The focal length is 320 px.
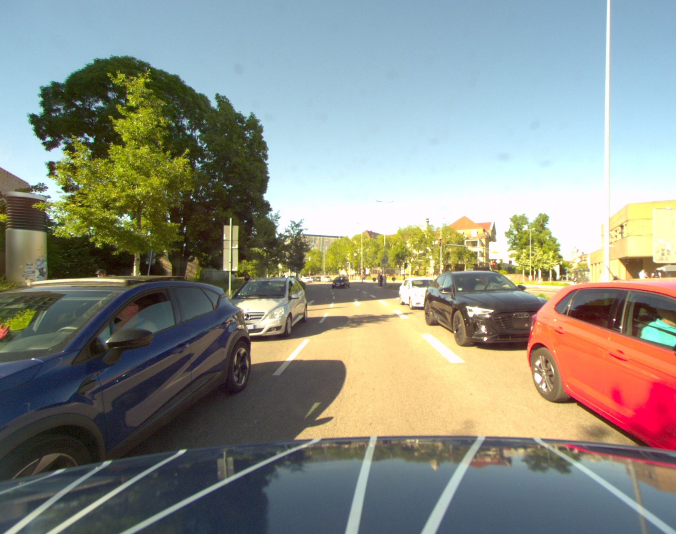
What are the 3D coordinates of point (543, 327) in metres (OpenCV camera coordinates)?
(2.54, 0.75, 3.64)

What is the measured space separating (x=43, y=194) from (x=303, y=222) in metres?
18.8

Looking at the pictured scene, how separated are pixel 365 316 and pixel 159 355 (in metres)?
10.3

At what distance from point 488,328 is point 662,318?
11.9 feet

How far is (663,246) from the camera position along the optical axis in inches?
325

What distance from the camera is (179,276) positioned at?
2951cm

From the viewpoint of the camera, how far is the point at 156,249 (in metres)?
8.15

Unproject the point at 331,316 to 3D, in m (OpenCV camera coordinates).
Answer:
(-0.21, 2.13, 13.65)

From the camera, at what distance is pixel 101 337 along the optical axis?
8.82ft

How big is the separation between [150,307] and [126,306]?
0.83ft

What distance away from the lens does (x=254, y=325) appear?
7.86m

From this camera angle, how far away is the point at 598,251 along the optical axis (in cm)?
3861

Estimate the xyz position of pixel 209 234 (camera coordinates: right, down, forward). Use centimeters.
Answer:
(-1008, -256, 2694)

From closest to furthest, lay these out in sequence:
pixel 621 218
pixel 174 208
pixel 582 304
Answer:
1. pixel 582 304
2. pixel 174 208
3. pixel 621 218

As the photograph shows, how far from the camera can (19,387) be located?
6.89 ft

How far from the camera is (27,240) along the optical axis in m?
12.1

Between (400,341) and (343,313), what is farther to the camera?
(343,313)

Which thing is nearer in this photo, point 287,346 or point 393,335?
point 287,346

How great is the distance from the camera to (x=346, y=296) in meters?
25.5

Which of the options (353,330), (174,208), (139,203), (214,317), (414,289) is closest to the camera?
(214,317)

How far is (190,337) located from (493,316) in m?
5.03

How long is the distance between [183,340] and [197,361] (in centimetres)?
29

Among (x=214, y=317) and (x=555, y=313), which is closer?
(x=555, y=313)
